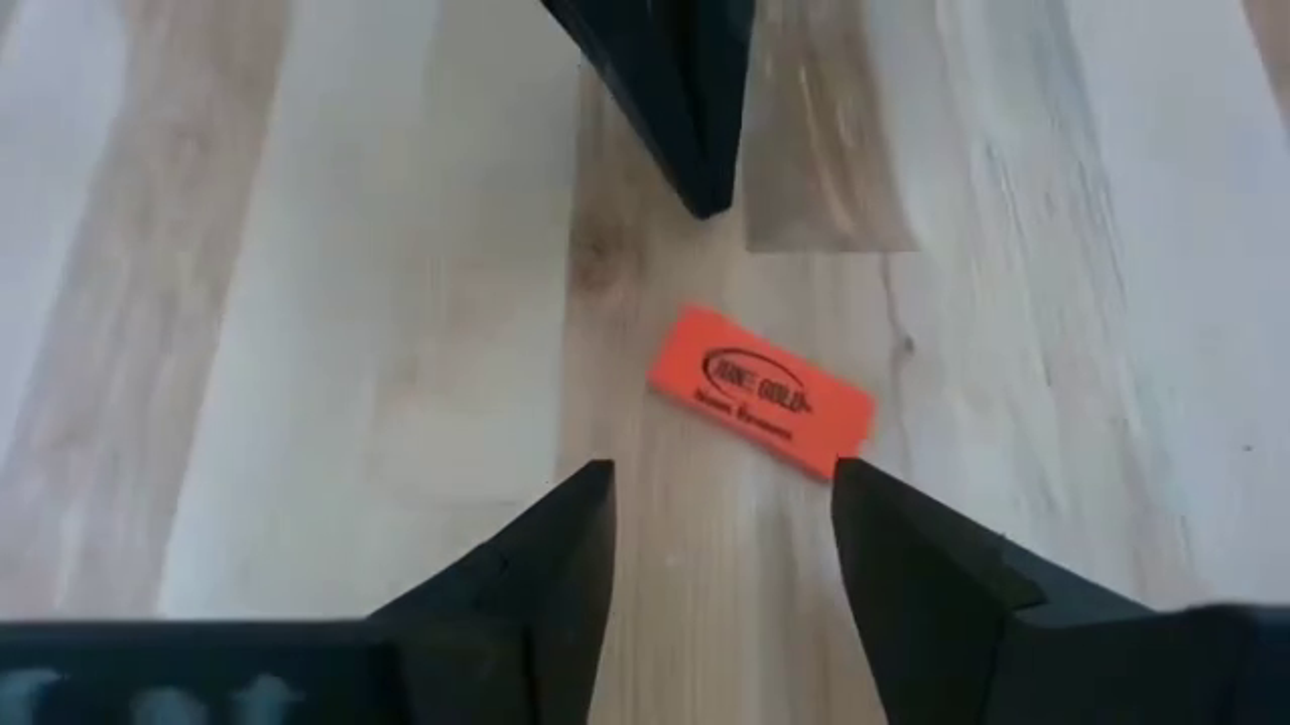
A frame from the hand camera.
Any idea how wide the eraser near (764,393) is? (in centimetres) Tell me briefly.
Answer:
Width-wise, the eraser near (764,393) comes in at 2.1 cm.
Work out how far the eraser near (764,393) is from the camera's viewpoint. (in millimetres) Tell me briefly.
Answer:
The distance from the camera to the eraser near (764,393) is 140 mm.
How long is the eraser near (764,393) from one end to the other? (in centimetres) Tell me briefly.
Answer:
The true length of the eraser near (764,393), not its pixel size, is 4.8 cm.
